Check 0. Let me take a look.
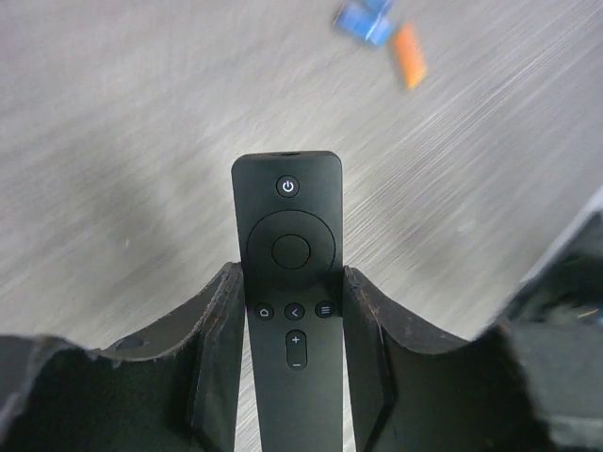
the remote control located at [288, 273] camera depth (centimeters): 13.9
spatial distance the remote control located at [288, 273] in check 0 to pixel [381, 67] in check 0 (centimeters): 22.8
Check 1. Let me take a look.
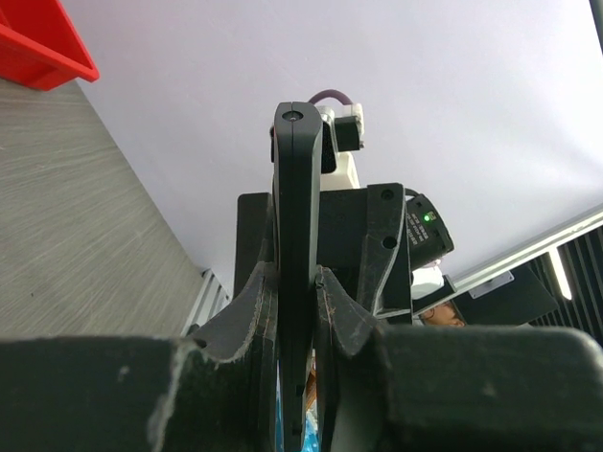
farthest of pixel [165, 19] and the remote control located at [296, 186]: pixel [165, 19]
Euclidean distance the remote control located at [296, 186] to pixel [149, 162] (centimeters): 70.1
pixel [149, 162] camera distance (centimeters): 72.5
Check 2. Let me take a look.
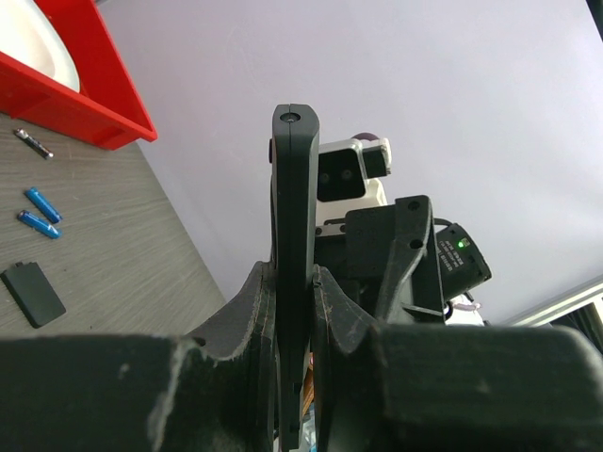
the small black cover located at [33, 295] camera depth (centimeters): 32.4
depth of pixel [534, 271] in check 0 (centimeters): 39.7
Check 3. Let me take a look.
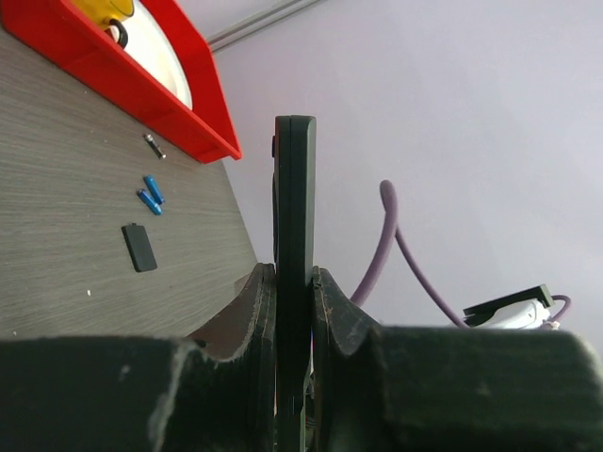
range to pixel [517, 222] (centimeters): 79.0
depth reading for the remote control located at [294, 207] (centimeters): 11.4
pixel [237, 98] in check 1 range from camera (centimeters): 71.1
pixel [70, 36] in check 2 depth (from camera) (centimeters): 60.5
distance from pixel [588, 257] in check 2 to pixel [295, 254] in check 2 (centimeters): 91.6
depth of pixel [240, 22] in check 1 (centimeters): 67.5
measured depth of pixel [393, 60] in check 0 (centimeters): 30.4
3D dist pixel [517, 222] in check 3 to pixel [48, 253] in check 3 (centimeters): 83.2
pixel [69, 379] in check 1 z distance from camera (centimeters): 3.1
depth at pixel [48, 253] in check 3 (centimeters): 31.4
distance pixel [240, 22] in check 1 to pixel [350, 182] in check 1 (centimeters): 54.4
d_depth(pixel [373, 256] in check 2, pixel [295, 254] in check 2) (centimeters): 13.3
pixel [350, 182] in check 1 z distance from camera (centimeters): 27.3
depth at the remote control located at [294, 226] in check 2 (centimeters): 11.1
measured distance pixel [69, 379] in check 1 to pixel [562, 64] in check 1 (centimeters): 95.9
